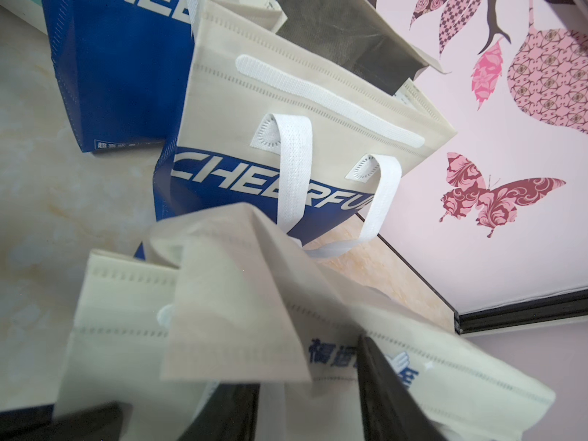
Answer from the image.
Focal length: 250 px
You point straight at the bag @ (x=278, y=109) after moving 20 millimeters to the left and 72 millimeters up.
To be aimed dead at the white handle strap @ (x=391, y=170), I should move in my camera view up.
Moving straight along its axis, the tool tip reaches the level of the bag @ (x=278, y=109) after 103 millimeters.
The lateral offset of the white handle strap @ (x=391, y=170) from the gripper fingertips is 65 millimeters to the right.
The along-axis distance from the fingertips to the white handle strap @ (x=391, y=170) works out to 127 millimeters.
